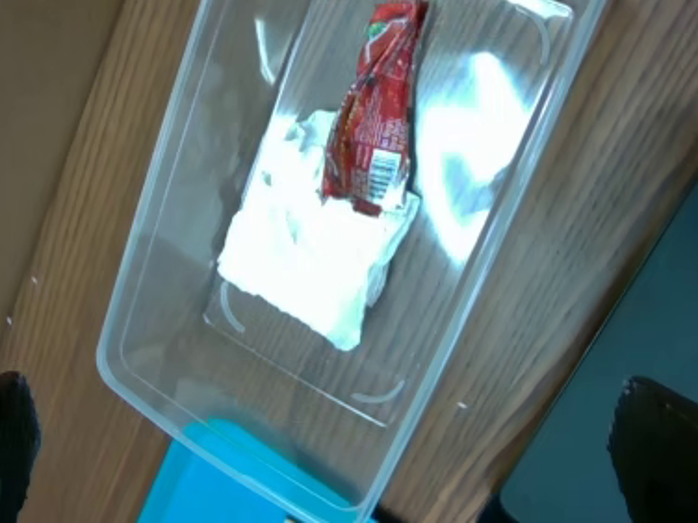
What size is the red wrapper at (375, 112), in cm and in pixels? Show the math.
Real size ≈ 12.9 cm
Edge pixels: (361, 211), (391, 1)
Size in the image = √((391 - 361)² + (211 - 1)²) = 212 px
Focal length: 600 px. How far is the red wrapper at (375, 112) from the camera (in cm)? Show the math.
Distance = focal length × real size / size in the image = 600 × 12.9 / 212 = 36.5 cm
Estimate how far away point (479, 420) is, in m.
0.380
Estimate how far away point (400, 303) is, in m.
0.393
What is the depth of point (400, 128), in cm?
36.3
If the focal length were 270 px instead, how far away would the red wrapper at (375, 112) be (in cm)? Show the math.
Distance = focal length × real size / size in the image = 270 × 12.9 / 212 = 16.4 cm
